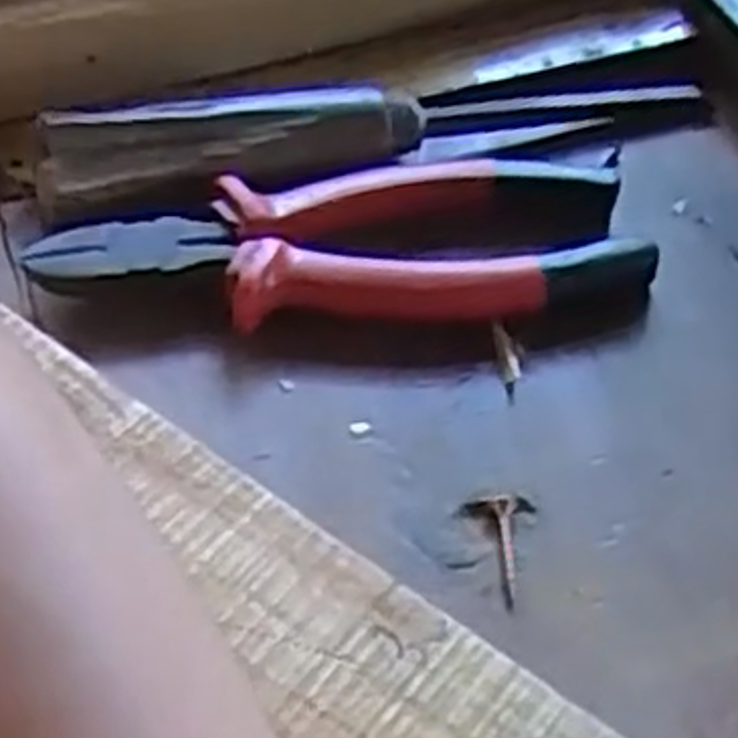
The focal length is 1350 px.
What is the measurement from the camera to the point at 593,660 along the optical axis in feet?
1.11

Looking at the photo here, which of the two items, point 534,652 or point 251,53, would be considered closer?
point 534,652

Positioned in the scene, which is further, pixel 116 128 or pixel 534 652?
pixel 116 128

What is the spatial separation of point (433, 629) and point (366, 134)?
0.568 ft

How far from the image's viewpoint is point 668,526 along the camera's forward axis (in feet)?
1.19

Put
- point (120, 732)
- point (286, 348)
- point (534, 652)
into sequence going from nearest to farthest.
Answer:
point (120, 732)
point (534, 652)
point (286, 348)

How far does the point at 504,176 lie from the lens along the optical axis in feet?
1.44

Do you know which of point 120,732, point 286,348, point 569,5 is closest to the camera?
point 120,732

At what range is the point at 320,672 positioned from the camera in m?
0.32

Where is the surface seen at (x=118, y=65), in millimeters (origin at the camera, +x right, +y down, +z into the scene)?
(-86, -104, 454)

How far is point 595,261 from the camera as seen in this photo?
0.41 m

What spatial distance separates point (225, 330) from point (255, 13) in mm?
128

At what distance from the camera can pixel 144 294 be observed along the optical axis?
1.298ft

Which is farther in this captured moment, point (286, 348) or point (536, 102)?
point (536, 102)

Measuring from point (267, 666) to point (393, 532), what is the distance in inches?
2.13

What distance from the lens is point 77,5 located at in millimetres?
445

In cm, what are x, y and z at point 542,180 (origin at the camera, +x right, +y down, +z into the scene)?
(5.7, -6.2, 44.0)

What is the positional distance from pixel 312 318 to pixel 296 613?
0.10 metres

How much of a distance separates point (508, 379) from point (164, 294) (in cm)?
10.4

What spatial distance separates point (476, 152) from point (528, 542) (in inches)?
5.87

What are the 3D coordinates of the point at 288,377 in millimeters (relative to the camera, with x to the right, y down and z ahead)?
(-24, 2, 391)

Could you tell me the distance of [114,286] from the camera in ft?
1.29

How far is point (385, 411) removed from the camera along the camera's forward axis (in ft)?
1.26
